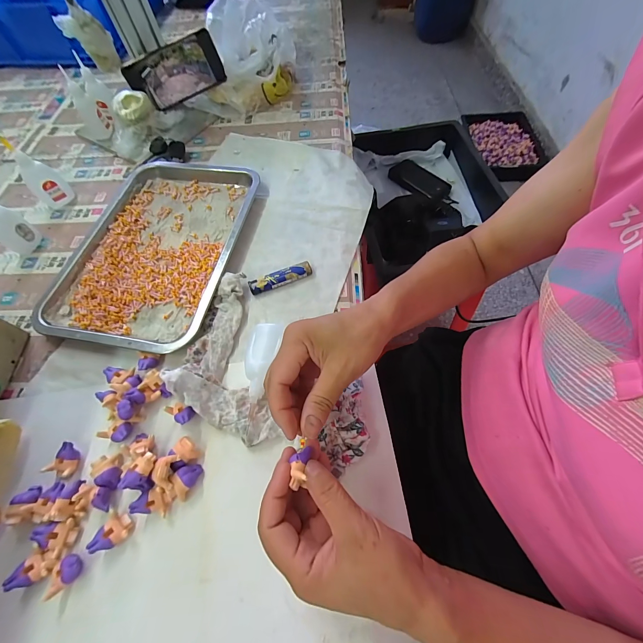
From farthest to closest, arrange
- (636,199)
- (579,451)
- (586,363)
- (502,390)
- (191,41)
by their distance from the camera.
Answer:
1. (191,41)
2. (502,390)
3. (579,451)
4. (586,363)
5. (636,199)

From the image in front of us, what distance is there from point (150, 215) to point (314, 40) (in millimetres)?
595

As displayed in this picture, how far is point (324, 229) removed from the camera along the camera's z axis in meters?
0.424

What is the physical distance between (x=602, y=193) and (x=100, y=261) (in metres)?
0.529

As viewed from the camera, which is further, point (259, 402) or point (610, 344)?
point (259, 402)

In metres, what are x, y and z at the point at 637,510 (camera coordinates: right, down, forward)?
(0.200, 0.119, 0.191)

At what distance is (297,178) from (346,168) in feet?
0.268

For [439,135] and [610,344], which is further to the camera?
[439,135]

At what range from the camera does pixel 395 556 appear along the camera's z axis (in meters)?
0.194

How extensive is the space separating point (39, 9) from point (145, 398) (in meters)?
0.881

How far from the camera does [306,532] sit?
23.4 cm

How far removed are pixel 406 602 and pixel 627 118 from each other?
33.2 cm

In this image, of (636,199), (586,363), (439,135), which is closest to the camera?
(636,199)

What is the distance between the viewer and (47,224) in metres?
0.460

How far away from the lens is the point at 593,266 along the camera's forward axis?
20.9 centimetres

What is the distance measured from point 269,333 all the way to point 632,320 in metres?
0.285

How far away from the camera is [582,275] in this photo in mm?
215

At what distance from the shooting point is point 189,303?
0.372 metres

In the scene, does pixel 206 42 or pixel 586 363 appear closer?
pixel 586 363

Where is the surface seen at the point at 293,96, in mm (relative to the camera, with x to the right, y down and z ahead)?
(-54, -439, 590)

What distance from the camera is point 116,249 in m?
0.415

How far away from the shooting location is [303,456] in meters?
0.237

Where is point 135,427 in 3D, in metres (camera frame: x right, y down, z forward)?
(-0.188, 0.107, 0.305)
